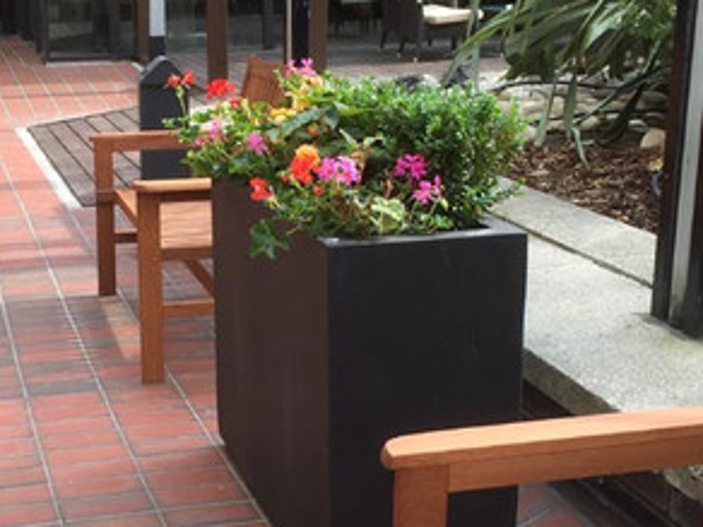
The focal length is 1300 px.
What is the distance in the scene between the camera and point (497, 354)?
9.00 feet

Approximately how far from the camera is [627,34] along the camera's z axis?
5876 millimetres

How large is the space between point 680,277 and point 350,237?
1303mm

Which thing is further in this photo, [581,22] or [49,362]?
[581,22]

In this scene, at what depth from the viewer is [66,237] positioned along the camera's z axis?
615cm

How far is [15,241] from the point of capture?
606 cm

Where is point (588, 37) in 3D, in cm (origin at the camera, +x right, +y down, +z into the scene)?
(100, -97, 578)

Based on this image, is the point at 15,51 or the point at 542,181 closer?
the point at 542,181

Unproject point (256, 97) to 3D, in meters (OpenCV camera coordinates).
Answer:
(-0.35, -0.60, 4.74)

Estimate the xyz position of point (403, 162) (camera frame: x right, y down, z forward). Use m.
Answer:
(0.10, -0.21, 2.76)

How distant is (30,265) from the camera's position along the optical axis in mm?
5644

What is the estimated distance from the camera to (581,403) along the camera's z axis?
10.6 ft

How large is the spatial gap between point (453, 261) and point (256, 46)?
12353mm

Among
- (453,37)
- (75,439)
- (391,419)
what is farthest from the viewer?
(453,37)

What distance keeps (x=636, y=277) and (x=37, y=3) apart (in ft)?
37.2

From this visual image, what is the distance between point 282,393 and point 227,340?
511mm

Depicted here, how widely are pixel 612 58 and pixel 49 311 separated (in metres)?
2.87

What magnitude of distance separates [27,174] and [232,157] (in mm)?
4938

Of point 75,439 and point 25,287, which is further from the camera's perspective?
point 25,287

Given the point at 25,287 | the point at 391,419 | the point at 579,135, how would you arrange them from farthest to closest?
the point at 579,135
the point at 25,287
the point at 391,419

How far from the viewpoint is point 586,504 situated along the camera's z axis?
3.33 m

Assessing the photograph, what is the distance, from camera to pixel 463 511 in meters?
2.79

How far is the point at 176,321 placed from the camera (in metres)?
4.90
